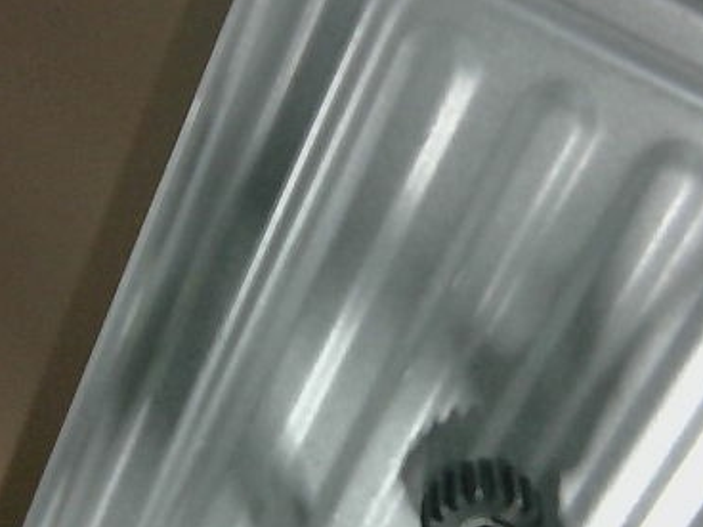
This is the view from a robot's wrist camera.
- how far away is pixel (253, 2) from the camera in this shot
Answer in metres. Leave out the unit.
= 0.125
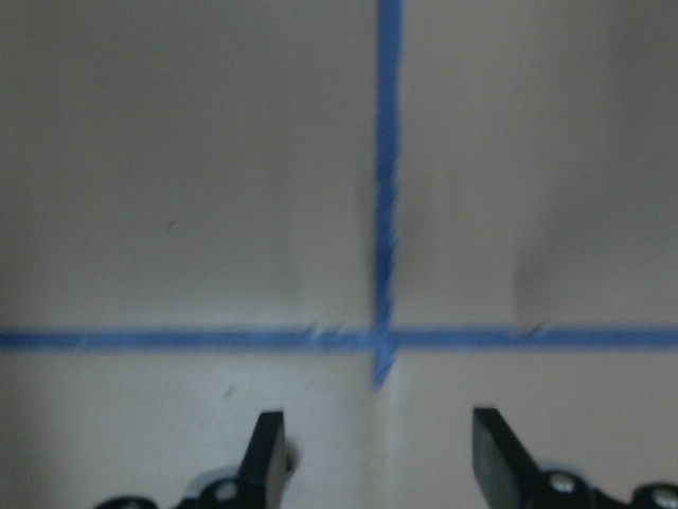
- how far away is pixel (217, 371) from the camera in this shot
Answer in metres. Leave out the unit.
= 0.223
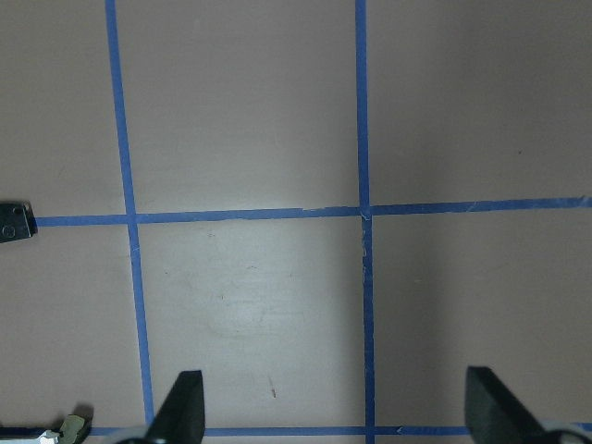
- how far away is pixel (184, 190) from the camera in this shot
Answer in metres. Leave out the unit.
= 0.436
